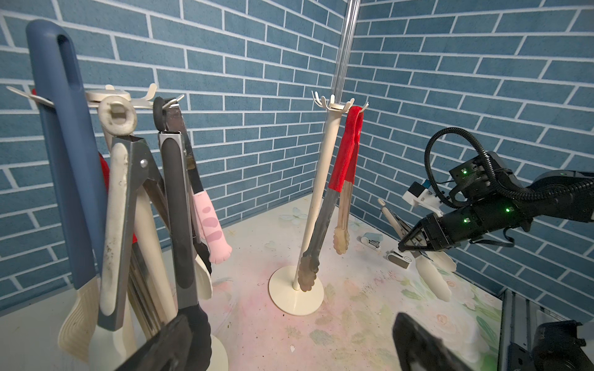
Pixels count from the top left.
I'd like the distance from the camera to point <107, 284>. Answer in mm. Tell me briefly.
Maybe 151 mm.

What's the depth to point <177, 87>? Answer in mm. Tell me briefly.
That's 468 mm.

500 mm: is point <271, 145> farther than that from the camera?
Yes.

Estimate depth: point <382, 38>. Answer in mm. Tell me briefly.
Depth: 696 mm.

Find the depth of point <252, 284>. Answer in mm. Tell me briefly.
About 515 mm from the camera.

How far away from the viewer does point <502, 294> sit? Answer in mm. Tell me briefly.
613 mm, roughly.

